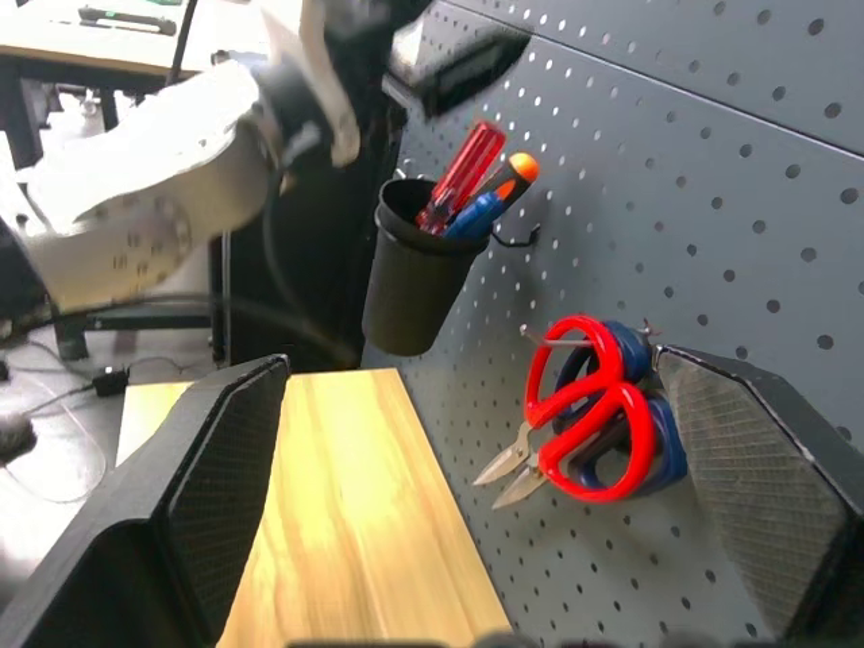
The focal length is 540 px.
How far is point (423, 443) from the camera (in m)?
0.55
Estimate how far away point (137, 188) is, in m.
0.22
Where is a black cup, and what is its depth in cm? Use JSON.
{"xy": [417, 269], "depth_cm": 34.4}
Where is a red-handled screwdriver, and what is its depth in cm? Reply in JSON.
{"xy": [461, 172], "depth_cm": 33.5}
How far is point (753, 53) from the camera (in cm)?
21.4
